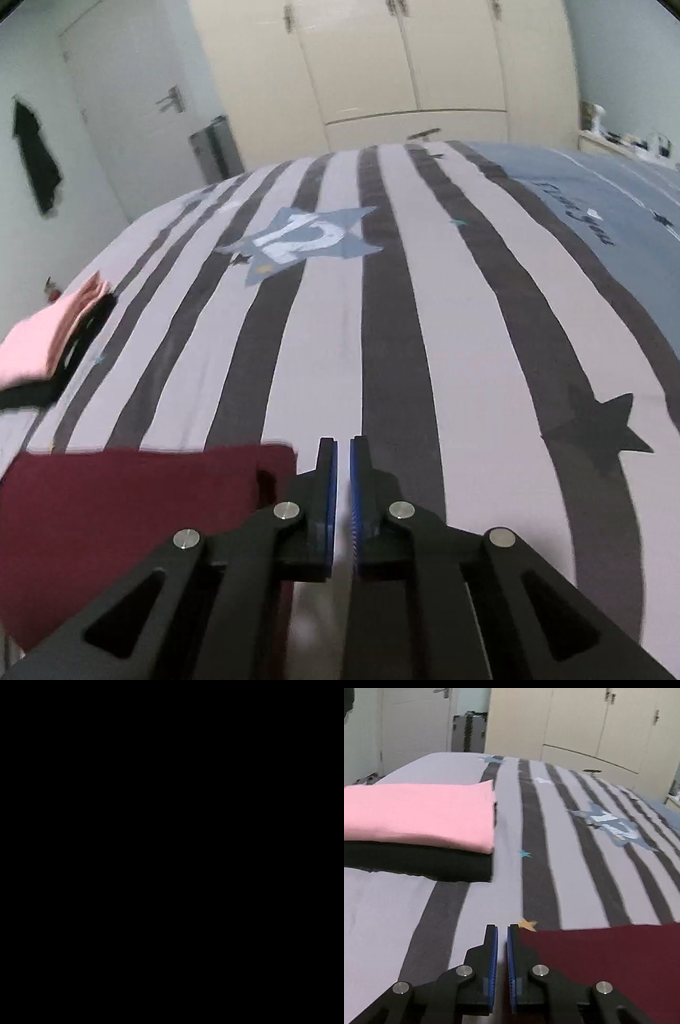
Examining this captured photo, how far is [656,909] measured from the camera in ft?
0.764

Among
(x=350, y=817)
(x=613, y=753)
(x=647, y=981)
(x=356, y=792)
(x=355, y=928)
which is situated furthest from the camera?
(x=613, y=753)

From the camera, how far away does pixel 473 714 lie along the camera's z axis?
1266 mm

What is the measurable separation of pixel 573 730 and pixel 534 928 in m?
1.398

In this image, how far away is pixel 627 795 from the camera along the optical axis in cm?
67.5

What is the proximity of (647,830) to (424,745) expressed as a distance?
1.975 m

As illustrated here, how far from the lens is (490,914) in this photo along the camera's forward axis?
191 mm

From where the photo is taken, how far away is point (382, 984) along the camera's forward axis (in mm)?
114

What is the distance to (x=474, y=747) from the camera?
134.1 cm

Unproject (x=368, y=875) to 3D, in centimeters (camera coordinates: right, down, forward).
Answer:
(-17.3, 2.0, 20.2)

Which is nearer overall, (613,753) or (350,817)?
(350,817)

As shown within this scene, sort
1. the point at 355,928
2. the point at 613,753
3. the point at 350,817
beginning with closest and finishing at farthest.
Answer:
the point at 355,928, the point at 350,817, the point at 613,753

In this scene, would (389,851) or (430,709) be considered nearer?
(389,851)

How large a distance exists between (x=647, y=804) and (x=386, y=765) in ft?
7.508

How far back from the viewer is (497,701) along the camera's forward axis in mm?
1046

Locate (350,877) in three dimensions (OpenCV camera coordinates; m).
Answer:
(-0.199, 0.021, 0.193)

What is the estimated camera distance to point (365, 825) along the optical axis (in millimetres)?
199

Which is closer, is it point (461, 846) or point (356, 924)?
point (356, 924)

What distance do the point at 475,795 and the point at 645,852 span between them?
34.4 centimetres

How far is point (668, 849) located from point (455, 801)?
19.30 inches

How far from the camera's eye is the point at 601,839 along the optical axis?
35.4 cm

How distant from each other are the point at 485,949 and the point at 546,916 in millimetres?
129

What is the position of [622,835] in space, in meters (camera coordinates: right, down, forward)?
(0.233, -0.046, 0.389)
